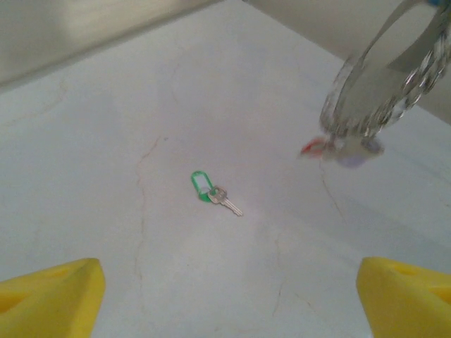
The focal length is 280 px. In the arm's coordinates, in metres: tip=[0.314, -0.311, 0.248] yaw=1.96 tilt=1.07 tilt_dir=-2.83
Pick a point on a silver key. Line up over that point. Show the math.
Silver key: pixel (218, 193)
Going straight down, the gripper lands at: (200, 331)
Gap right in the image ≈ 0.016 m
Gap up in the image ≈ 0.158 m
Image right, in the arm's axes = (cos(yaw), sin(yaw)) = (cos(1.96), sin(1.96)) = (-0.379, 0.925)
Image up, in the arm's axes = (-sin(yaw), cos(yaw)) = (-0.925, -0.379)
Move = gap right * image right + gap up * image up = 0.016 * (-0.379, 0.925) + 0.158 * (-0.925, -0.379) = (-0.152, -0.045) m
New position = tip + move = (0.314, -0.311) + (-0.152, -0.045) = (0.162, -0.356) m
Length of the move = sqrt((-0.152)^2 + (-0.045)^2) = 0.159 m
Lined up to begin with (within 0.02 m)? 0.159 >= 0.02, so no
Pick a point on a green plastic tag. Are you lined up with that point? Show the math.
Green plastic tag: pixel (201, 181)
Going straight down, the gripper lands at: (200, 331)
Gap right in the image ≈ -0.008 m
Gap up in the image ≈ 0.175 m
Image right, in the arm's axes = (cos(yaw), sin(yaw)) = (cos(1.96), sin(1.96)) = (-0.379, 0.925)
Image up, in the arm's axes = (-sin(yaw), cos(yaw)) = (-0.925, -0.379)
Move = gap right * image right + gap up * image up = -0.008 * (-0.379, 0.925) + 0.175 * (-0.925, -0.379) = (-0.159, -0.074) m
New position = tip + move = (0.314, -0.311) + (-0.159, -0.074) = (0.155, -0.385) m
Length of the move = sqrt((-0.159)^2 + (-0.074)^2) = 0.175 m
Lined up (within 0.02 m)? 0.175 >= 0.02, so no
